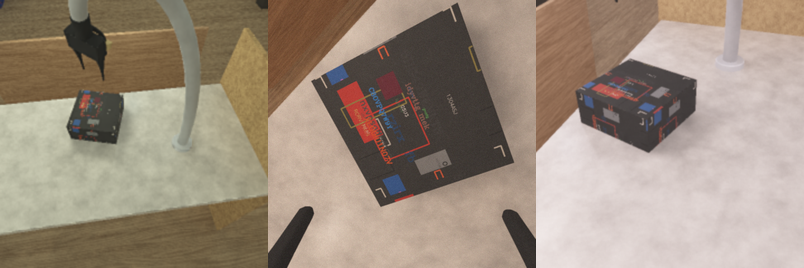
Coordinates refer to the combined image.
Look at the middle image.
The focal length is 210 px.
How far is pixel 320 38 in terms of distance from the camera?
3.429ft

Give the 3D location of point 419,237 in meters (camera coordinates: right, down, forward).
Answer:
(0.039, 0.222, 0.453)

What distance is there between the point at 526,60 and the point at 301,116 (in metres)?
0.398

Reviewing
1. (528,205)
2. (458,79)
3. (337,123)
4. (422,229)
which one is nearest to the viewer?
(458,79)

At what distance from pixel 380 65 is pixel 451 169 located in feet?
0.558

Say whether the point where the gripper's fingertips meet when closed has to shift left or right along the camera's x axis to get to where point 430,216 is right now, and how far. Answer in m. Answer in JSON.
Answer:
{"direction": "right", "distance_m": 0.057}

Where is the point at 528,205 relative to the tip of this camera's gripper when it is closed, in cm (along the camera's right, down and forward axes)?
(23.8, 10.0, 30.7)

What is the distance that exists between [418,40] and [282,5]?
69.1 cm

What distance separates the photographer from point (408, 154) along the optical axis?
296 millimetres

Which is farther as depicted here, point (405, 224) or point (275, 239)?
point (275, 239)

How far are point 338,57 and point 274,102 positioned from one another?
1.020 meters

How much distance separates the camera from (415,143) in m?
0.290

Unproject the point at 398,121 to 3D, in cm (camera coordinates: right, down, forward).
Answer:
(-0.5, -1.7, 28.4)

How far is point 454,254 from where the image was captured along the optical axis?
17.91 inches

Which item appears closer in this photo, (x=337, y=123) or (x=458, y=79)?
(x=458, y=79)

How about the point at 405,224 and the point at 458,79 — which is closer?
the point at 458,79

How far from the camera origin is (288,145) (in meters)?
0.424

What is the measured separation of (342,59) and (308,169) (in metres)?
0.233

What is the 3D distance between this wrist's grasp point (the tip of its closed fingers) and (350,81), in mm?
222

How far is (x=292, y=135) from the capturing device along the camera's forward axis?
0.416m

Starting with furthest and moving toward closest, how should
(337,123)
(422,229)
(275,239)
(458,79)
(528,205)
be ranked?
1. (275,239)
2. (422,229)
3. (528,205)
4. (337,123)
5. (458,79)

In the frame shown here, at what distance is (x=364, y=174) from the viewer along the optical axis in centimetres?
31.5

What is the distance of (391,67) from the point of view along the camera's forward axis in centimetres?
26.4

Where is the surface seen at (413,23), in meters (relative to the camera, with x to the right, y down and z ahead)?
(0.018, -0.173, 0.330)

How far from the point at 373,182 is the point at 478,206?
0.226 m

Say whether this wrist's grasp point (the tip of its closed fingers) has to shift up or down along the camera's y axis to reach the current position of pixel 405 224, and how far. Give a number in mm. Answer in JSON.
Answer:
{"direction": "down", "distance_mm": 157}

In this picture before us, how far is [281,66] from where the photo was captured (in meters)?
1.027
